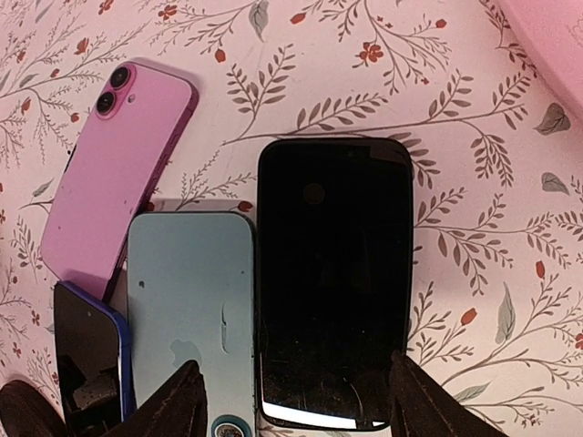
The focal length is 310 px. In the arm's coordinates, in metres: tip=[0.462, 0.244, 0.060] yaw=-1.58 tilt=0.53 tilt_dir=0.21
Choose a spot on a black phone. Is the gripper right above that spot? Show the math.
Black phone: pixel (334, 198)
Where the gripper would land: (308, 337)
Error right in the image: about 0.013 m
Error up in the image: about 0.064 m
Image right, in the arm's axes = (cos(yaw), sin(yaw)) = (cos(-1.58), sin(-1.58)) = (-0.009, -1.000)
Image up, in the arm's axes = (-sin(yaw), cos(yaw)) = (1.000, -0.009)
Move = error right * image right + error up * image up = 0.013 * (-0.009, -1.000) + 0.064 * (1.000, -0.009) = (0.064, -0.014) m
Target = tip + move = (0.462, 0.244) + (0.064, -0.014) = (0.526, 0.230) m
Distance to move = sqrt(0.064^2 + (-0.014)^2) = 0.066 m
Lined up (within 0.02 m)? 0.066 >= 0.02, so no
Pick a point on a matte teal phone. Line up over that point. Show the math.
Matte teal phone: pixel (191, 307)
Where the gripper would land: (308, 337)
Error right in the image: about -0.056 m
Error up in the image: about 0.013 m
Image right, in the arm's axes = (cos(yaw), sin(yaw)) = (cos(-1.58), sin(-1.58)) = (-0.009, -1.000)
Image up, in the arm's axes = (-sin(yaw), cos(yaw)) = (1.000, -0.009)
Move = error right * image right + error up * image up = -0.056 * (-0.009, -1.000) + 0.013 * (1.000, -0.009) = (0.014, 0.056) m
Target = tip + move = (0.462, 0.244) + (0.014, 0.056) = (0.476, 0.300) m
Distance to move = sqrt(0.014^2 + 0.056^2) = 0.058 m
Lined up before moving (within 0.02 m)? 0.058 >= 0.02, so no
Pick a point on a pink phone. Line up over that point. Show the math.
Pink phone: pixel (142, 111)
Where the gripper would land: (308, 337)
Error right in the image: about -0.090 m
Error up in the image: about 0.120 m
Image right, in the arm's axes = (cos(yaw), sin(yaw)) = (cos(-1.58), sin(-1.58)) = (-0.009, -1.000)
Image up, in the arm's axes = (-sin(yaw), cos(yaw)) = (1.000, -0.009)
Move = error right * image right + error up * image up = -0.090 * (-0.009, -1.000) + 0.120 * (1.000, -0.009) = (0.121, 0.089) m
Target = tip + move = (0.462, 0.244) + (0.121, 0.089) = (0.583, 0.333) m
Distance to move = sqrt(0.121^2 + 0.089^2) = 0.150 m
Lined up before moving (within 0.02 m)? 0.150 >= 0.02, so no
